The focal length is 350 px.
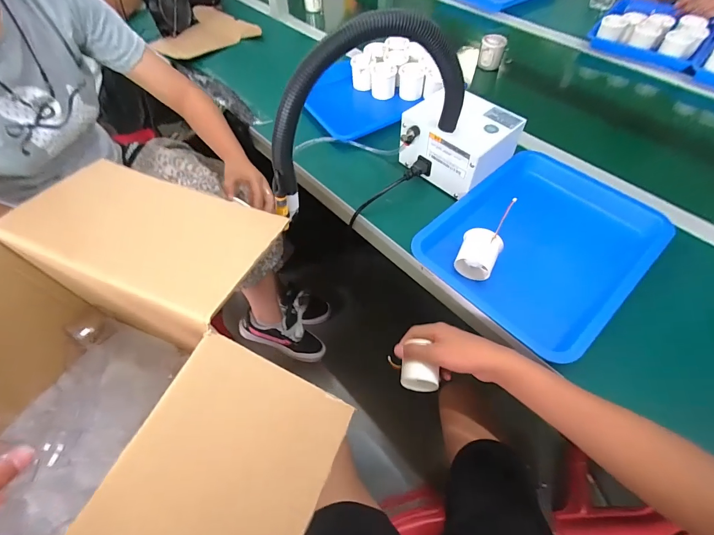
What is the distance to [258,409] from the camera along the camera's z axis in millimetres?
349

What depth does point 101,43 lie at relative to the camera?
0.635 m

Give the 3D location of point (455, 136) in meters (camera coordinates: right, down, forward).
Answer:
(0.157, -0.210, 0.560)

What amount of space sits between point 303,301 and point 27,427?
0.784m

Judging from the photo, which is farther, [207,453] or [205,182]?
[205,182]

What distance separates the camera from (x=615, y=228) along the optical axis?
559mm

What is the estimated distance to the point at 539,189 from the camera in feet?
2.050

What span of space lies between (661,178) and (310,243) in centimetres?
107.5

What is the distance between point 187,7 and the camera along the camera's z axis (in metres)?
0.998

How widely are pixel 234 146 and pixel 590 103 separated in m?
1.181

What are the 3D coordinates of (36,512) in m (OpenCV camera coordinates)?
(-0.458, 0.350, 0.501)

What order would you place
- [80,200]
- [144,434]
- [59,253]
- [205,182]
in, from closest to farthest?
1. [144,434]
2. [59,253]
3. [80,200]
4. [205,182]

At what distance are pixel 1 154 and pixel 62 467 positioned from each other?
0.519m

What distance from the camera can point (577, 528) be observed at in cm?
86.1

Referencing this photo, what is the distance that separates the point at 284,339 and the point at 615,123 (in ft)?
4.104

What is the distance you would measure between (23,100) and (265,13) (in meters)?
0.718

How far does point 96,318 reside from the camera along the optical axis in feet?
2.059

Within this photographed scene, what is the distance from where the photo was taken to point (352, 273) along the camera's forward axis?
1334mm

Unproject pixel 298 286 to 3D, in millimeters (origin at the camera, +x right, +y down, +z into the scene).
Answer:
(-228, 74, 1365)

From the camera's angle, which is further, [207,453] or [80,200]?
[80,200]

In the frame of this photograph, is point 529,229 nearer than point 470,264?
No

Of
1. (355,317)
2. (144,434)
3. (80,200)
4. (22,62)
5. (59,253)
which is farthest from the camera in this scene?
(355,317)

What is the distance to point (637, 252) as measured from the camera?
0.520 meters
